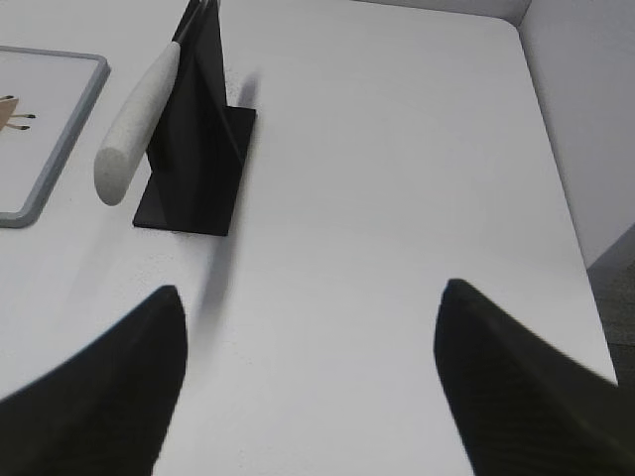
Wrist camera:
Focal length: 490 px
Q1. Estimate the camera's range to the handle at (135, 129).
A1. Its depth is about 27.2 centimetres.

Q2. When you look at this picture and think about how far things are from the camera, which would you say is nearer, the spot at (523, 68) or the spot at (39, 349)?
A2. The spot at (39, 349) is in front.

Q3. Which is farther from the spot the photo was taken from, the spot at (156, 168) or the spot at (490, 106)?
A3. Looks like the spot at (490, 106).

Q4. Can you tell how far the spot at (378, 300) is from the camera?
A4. Depth: 38.6 centimetres.

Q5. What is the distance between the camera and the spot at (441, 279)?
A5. 40.3 centimetres or so.

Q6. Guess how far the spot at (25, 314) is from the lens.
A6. 35.7 centimetres from the camera.

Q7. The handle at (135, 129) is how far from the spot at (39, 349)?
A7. roughly 18.4 centimetres

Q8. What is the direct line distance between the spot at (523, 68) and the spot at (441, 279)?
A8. approx 31.9 centimetres

